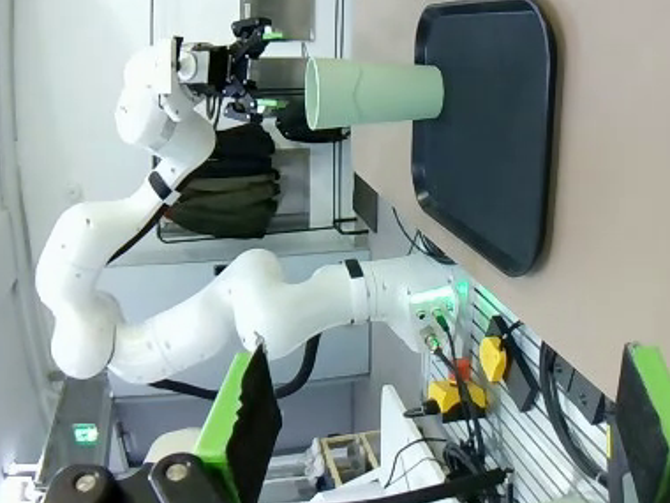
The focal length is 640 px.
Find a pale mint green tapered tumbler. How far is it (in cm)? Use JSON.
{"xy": [346, 90], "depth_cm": 71.4}
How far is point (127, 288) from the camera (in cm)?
400.7
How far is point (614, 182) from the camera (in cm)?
46.6
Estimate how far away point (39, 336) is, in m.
4.069
